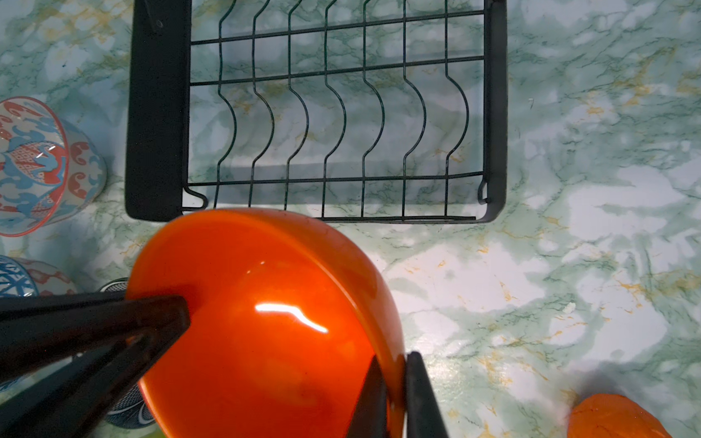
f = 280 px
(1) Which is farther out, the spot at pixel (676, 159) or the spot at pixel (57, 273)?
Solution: The spot at pixel (57, 273)
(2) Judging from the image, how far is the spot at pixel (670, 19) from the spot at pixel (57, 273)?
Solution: About 595 mm
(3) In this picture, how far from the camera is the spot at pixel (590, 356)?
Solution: About 213 mm
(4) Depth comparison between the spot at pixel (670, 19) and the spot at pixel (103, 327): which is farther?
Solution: The spot at pixel (670, 19)
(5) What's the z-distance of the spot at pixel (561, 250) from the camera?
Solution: About 219 mm
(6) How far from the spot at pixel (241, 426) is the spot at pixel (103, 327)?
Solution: About 66 mm
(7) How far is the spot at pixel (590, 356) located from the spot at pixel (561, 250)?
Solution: About 85 mm
